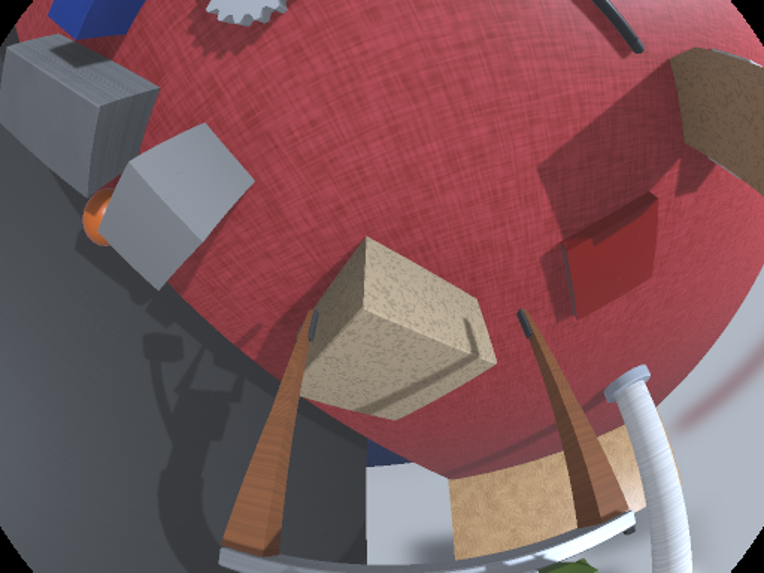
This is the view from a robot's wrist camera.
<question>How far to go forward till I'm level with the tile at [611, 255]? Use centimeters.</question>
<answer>3.6 cm</answer>
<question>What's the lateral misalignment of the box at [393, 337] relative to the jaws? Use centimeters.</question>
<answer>1.3 cm left</answer>
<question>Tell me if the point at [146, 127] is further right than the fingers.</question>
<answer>No</answer>
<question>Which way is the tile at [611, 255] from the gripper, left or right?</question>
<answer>Right</answer>
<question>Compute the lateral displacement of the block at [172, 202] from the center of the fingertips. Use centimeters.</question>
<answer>9.0 cm left</answer>
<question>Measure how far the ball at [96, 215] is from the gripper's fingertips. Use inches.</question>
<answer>7.3 in</answer>
